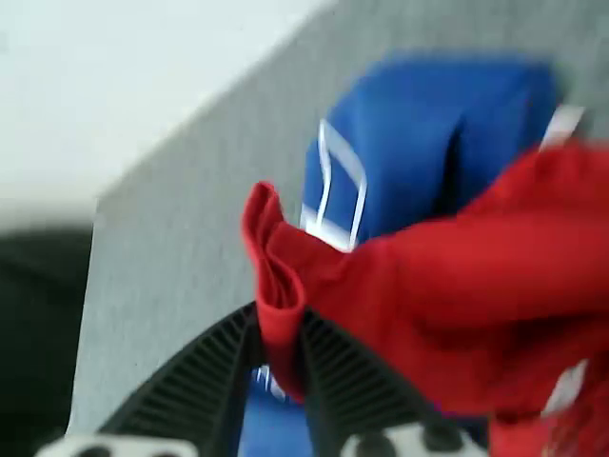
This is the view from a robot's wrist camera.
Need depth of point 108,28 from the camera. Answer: 407 mm
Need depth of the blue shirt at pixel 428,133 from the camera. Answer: 206 mm
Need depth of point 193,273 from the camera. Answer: 384 mm
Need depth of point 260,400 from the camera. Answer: 253 mm
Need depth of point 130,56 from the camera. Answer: 434 mm
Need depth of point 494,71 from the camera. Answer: 206 mm
